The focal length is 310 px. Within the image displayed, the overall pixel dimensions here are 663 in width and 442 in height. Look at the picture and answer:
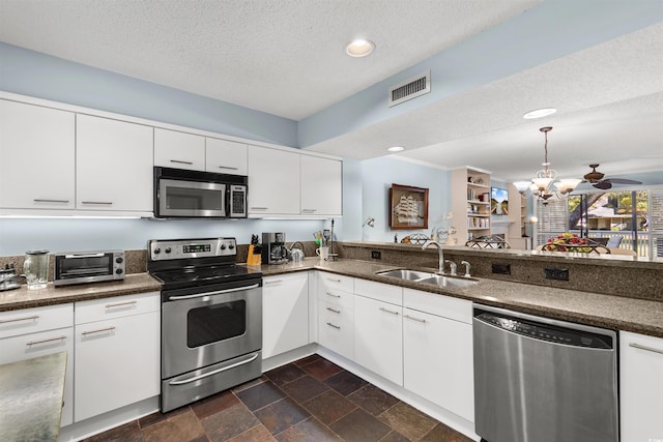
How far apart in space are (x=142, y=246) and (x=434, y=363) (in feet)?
7.98

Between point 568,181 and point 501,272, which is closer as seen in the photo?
point 501,272

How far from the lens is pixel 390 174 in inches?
199

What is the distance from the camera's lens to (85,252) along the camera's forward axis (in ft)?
6.92

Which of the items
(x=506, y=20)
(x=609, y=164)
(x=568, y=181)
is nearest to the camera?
(x=506, y=20)

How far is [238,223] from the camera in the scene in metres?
3.14

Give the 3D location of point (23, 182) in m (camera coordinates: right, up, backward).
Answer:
(-1.92, 0.24, -1.91)

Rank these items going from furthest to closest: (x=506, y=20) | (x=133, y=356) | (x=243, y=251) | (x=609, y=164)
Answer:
(x=609, y=164) > (x=243, y=251) > (x=133, y=356) > (x=506, y=20)

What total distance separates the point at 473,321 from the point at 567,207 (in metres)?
7.74

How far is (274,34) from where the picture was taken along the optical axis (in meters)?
1.88

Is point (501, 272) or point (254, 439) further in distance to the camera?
point (501, 272)

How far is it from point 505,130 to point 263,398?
394 cm

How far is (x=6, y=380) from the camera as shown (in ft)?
3.38

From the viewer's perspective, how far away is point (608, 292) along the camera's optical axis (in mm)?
1784

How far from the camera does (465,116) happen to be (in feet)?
7.47

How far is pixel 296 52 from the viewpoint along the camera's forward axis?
207cm

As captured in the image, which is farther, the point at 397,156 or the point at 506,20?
the point at 397,156

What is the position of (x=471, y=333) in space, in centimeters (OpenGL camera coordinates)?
(82, -66, -179)

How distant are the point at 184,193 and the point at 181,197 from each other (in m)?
0.04

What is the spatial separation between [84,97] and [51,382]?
2117 mm

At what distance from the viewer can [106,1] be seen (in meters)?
1.62

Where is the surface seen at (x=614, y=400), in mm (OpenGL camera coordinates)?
(1210, -765, -1310)

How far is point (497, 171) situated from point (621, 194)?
2688 mm
